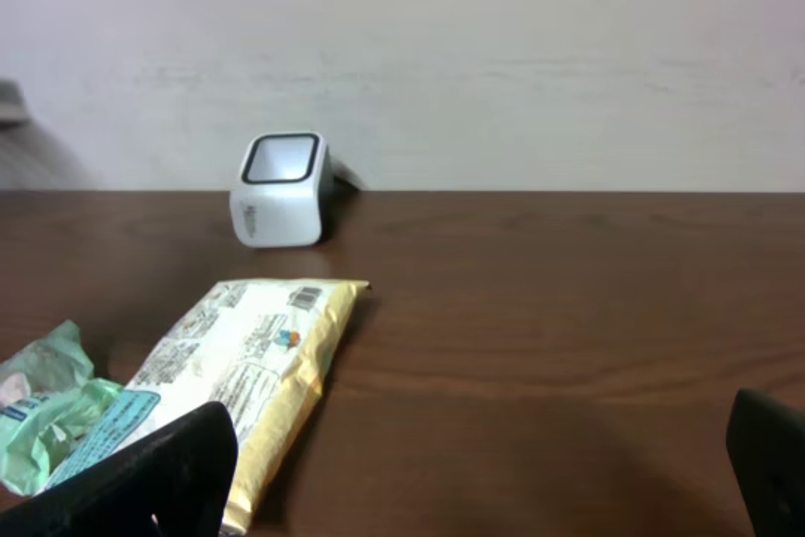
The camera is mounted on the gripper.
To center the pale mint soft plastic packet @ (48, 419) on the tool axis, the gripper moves 24 cm to the left and 12 cm down.
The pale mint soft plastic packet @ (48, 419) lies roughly 30 cm from the fingertips.
